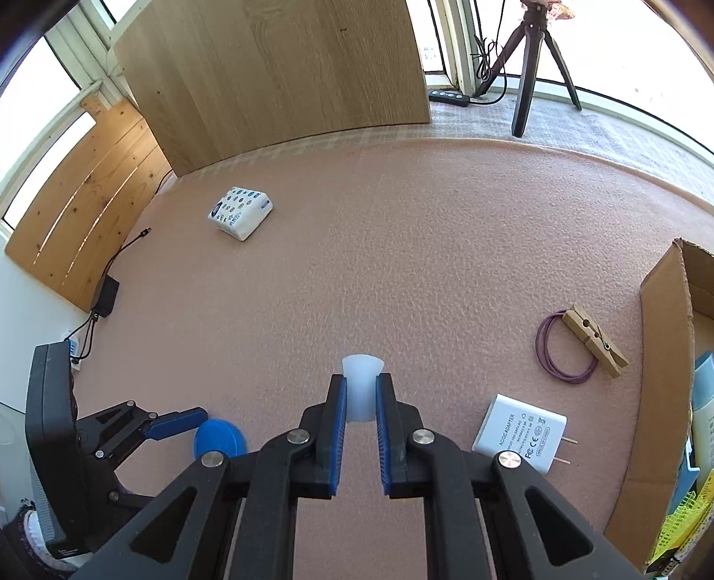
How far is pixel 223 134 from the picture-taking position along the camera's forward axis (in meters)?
0.41

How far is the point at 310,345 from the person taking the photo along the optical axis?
0.20 meters

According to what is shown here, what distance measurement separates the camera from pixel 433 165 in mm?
267

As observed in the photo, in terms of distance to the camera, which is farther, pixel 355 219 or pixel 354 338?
pixel 355 219

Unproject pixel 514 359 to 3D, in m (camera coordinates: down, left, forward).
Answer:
(0.043, -0.101, 0.156)

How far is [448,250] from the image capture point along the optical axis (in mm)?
210

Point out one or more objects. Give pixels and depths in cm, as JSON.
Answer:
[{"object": "white cap", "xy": [361, 381], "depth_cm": 11.4}]

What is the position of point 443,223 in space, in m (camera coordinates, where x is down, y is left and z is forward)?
(-0.057, -0.073, 0.225)

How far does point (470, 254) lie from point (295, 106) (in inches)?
13.16

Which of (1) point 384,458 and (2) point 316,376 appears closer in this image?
(1) point 384,458

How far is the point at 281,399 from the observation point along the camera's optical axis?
0.19 metres

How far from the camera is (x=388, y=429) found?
0.07 metres

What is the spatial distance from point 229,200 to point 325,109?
0.19 m

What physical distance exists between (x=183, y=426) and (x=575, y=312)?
30.5cm

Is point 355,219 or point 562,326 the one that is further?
point 355,219

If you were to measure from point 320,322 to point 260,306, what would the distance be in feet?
0.21

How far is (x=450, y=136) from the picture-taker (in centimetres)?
29.3

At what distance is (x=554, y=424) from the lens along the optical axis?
110 mm
